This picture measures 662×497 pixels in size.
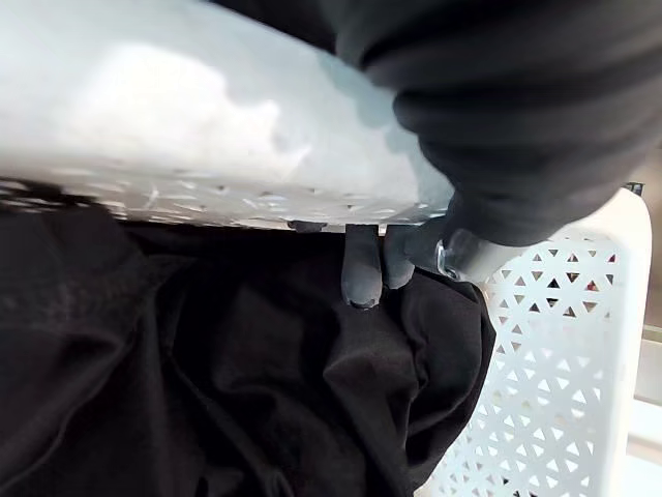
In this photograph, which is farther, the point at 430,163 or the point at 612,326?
the point at 612,326

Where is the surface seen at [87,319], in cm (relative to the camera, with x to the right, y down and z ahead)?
(-5.9, 1.4, 7.3)

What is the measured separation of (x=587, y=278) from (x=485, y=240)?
12.7cm

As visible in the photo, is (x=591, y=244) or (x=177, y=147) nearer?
(x=177, y=147)

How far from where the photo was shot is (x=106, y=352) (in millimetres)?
77

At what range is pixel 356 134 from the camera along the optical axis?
0.06 meters

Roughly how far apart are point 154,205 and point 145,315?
40mm

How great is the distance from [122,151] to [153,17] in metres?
0.02

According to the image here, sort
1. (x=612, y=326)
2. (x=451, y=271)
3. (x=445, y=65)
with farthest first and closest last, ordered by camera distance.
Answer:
1. (x=612, y=326)
2. (x=451, y=271)
3. (x=445, y=65)

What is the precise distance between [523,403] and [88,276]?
0.22 metres

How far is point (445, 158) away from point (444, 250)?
3.2 cm

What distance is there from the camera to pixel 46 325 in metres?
0.07

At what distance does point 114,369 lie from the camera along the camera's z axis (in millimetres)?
88

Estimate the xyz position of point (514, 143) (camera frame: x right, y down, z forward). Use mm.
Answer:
(26, -17, 46)

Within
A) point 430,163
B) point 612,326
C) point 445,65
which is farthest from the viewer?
point 612,326

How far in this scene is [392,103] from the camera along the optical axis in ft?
0.20

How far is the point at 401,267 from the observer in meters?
0.12

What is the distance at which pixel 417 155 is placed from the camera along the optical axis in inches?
2.72

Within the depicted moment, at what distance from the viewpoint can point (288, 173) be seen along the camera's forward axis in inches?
2.38

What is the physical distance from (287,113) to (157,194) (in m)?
0.04

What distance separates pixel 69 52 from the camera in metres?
0.04

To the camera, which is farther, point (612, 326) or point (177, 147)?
point (612, 326)

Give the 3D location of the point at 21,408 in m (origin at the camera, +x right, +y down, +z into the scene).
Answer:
(-0.064, 0.030, 0.062)
